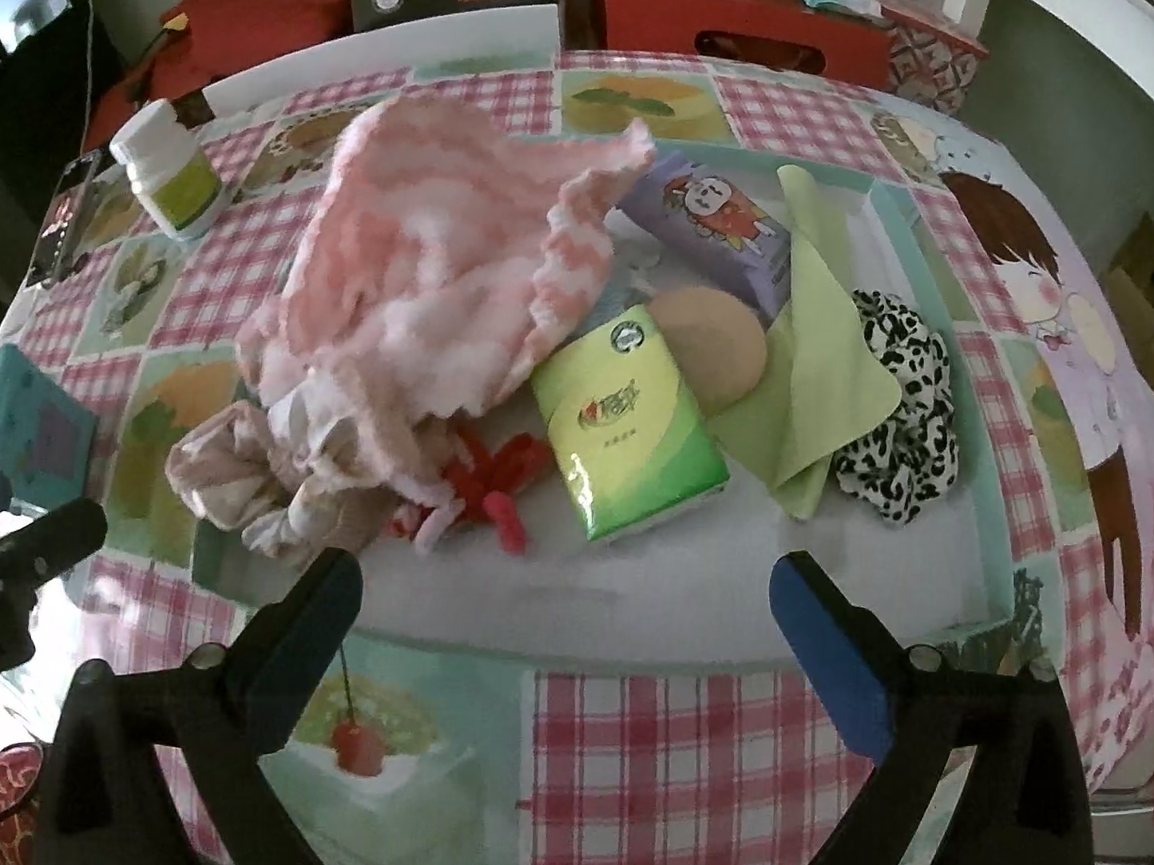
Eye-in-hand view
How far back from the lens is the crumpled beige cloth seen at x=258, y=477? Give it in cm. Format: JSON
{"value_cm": 14.7}
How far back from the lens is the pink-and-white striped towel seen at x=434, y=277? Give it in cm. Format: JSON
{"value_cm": 15.5}
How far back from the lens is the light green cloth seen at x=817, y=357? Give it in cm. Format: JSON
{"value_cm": 15.7}
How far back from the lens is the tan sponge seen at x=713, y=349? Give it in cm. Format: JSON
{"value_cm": 17.1}
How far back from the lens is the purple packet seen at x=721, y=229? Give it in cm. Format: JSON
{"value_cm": 18.1}
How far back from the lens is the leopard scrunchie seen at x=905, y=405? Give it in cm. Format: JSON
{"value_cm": 14.2}
